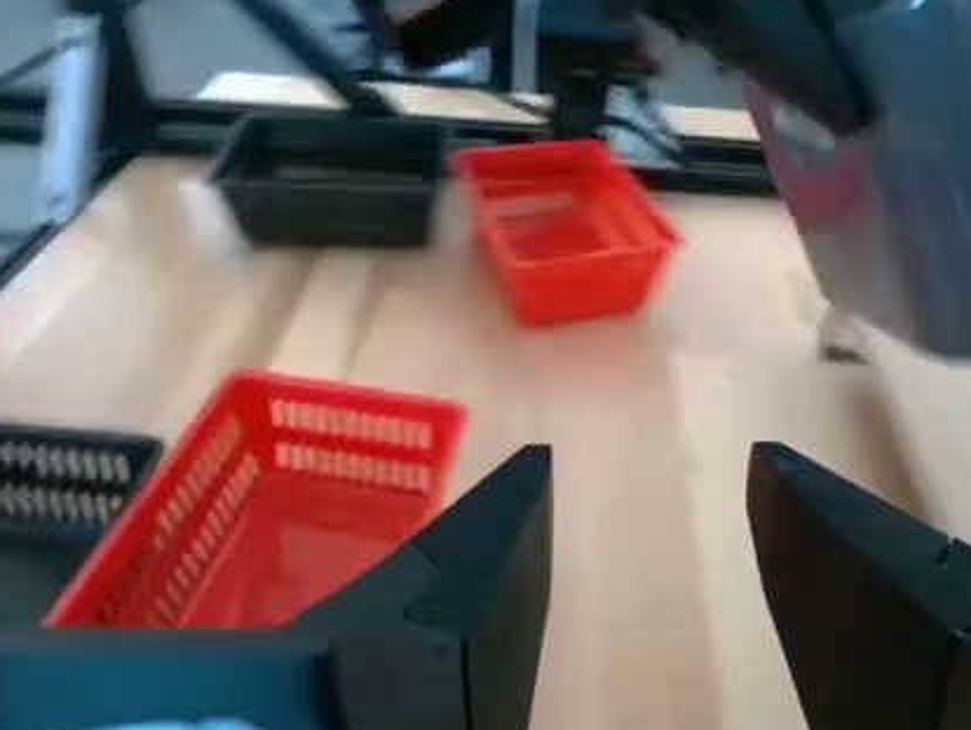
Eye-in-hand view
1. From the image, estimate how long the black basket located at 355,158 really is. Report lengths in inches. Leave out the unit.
6.5
